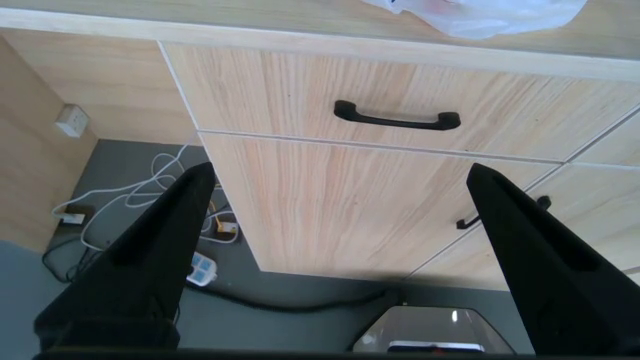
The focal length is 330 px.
Work out which of the spot at (x=326, y=97) and the spot at (x=594, y=306) is closer to the camera. the spot at (x=594, y=306)
Work out which of the spot at (x=554, y=55) and the spot at (x=282, y=298) is closer to the camera. the spot at (x=554, y=55)
Work out which of the spot at (x=564, y=276) and the spot at (x=476, y=40) is closer to the camera. the spot at (x=564, y=276)
Kindly provide the distance between the spot at (x=476, y=40) and the spot at (x=564, y=276). 9.4 inches
How far back from the lens is the spot at (x=404, y=23)? 10.4 inches
Next, the distance between the spot at (x=594, y=306) and the spot at (x=282, y=298). 38.9 inches
